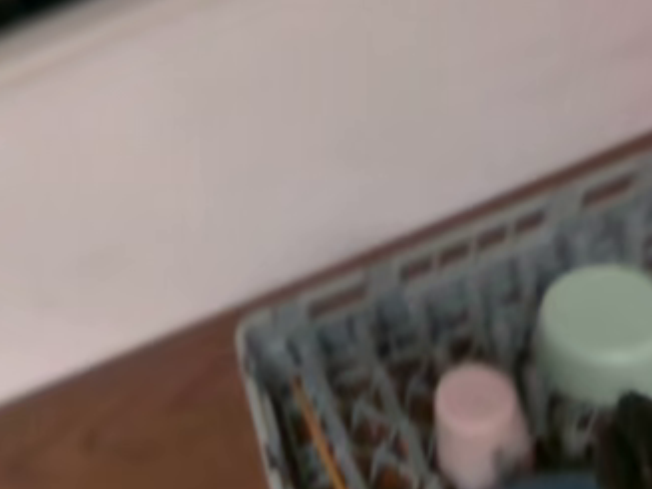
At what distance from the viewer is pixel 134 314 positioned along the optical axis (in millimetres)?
746

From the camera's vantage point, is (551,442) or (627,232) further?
(627,232)

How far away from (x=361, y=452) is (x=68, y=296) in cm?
36.0

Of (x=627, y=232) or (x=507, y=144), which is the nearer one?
(x=627, y=232)

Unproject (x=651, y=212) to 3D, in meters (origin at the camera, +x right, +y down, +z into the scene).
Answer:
(0.326, -0.033, 0.677)

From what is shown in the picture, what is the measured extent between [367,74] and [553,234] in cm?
24.1

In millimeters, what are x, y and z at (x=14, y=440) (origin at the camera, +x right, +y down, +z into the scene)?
(-357, 225, 723)

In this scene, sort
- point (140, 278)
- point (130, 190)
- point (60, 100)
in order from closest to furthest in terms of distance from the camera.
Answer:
point (60, 100), point (130, 190), point (140, 278)

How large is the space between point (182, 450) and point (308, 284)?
0.765ft

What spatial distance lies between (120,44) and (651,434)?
0.56 metres

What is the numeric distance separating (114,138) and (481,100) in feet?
1.26

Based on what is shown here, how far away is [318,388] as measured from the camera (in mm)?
643

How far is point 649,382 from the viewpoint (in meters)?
0.51

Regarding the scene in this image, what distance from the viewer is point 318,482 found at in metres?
0.58

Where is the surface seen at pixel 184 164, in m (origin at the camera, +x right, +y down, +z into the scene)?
(-0.144, -0.081, 0.646)

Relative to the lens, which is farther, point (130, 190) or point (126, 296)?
point (126, 296)

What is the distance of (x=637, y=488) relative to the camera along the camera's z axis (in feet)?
0.30

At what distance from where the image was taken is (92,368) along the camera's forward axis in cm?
77.0

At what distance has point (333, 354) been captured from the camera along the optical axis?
0.68 meters

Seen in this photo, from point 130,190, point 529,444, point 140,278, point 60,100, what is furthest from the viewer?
point 140,278

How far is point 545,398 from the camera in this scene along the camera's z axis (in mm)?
582

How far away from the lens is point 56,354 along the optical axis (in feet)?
2.46

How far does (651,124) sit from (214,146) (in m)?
0.52
